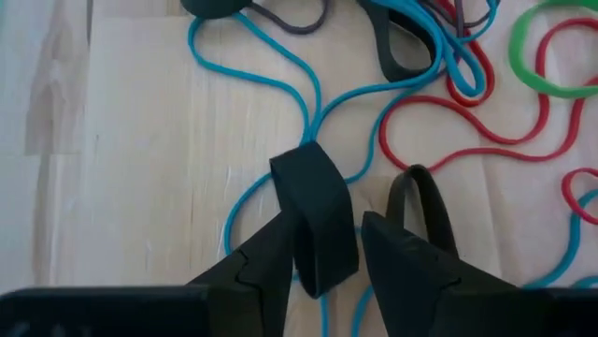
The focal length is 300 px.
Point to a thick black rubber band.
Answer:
(313, 202)

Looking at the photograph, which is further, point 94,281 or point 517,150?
point 517,150

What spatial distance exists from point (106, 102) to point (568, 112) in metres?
0.21

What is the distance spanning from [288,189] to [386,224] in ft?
0.12

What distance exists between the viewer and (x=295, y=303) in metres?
0.12

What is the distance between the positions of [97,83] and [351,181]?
0.390 ft

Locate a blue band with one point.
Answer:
(274, 81)

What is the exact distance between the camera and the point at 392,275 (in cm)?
7.9

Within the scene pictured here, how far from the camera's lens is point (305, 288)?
116mm

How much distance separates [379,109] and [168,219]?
0.10 metres

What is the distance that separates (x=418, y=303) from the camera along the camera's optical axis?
6.6 centimetres

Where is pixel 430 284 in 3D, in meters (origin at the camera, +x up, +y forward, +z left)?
(-0.023, 0.061, -0.026)

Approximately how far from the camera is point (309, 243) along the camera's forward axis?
0.10m

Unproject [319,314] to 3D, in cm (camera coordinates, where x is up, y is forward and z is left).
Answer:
(-5.7, 12.0, -0.7)

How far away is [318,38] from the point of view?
142 mm

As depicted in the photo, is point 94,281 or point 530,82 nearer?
point 94,281

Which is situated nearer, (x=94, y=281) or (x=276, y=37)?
(x=94, y=281)

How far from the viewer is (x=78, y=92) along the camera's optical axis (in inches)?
5.13

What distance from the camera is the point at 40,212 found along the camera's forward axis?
120 mm
